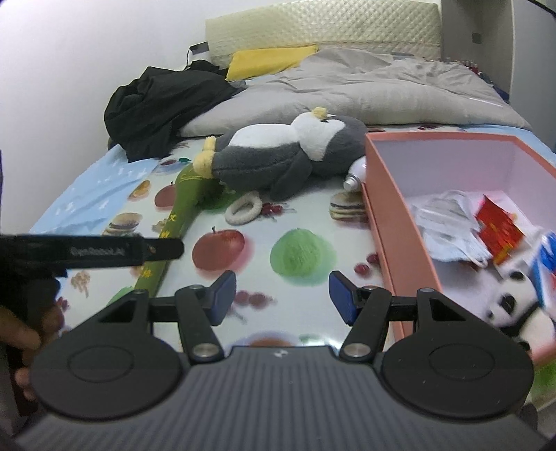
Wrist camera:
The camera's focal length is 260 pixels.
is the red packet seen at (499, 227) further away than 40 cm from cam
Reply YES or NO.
NO
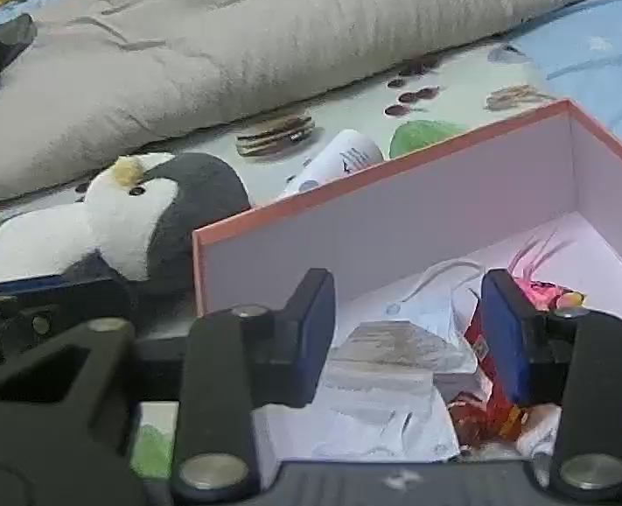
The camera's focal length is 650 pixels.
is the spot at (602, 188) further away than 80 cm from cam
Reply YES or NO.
NO
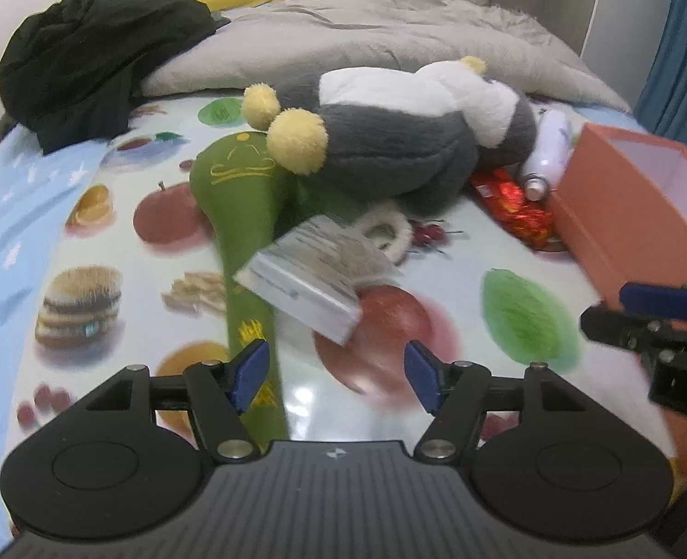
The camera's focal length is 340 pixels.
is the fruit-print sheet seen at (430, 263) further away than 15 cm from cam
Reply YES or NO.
YES
